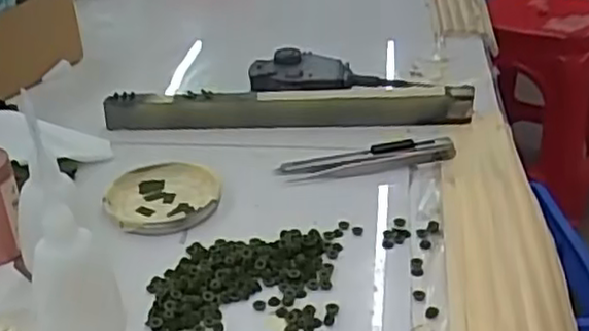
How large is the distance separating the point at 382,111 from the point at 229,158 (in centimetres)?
12.8

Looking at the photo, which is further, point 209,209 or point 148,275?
point 209,209

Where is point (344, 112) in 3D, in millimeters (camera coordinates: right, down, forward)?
(40, -42, 588)

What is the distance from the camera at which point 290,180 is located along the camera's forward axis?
51.9 cm

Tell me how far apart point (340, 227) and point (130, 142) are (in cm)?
21.1

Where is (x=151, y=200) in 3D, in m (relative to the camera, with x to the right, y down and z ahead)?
(-0.101, 0.025, 0.503)

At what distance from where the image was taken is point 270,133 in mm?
588

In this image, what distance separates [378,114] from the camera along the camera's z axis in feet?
1.916

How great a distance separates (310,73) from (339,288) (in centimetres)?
25.8

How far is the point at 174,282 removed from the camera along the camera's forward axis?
415mm

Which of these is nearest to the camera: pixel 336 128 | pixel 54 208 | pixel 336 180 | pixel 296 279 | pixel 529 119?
pixel 54 208

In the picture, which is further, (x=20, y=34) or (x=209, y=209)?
(x=20, y=34)

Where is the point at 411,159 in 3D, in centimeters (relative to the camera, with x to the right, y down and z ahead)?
(8.4, -0.4, 53.2)

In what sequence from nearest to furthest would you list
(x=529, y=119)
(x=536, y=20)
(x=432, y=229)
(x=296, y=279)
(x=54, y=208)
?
(x=54, y=208) → (x=296, y=279) → (x=432, y=229) → (x=536, y=20) → (x=529, y=119)

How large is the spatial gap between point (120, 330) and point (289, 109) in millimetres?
263

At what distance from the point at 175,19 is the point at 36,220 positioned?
69.7 centimetres

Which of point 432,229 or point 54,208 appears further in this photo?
point 432,229

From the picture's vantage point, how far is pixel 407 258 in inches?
17.30

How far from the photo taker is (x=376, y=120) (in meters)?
0.587

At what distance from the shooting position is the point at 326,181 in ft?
1.696

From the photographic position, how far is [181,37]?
0.993 m

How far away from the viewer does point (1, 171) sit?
0.424 m

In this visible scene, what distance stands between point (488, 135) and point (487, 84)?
103 mm
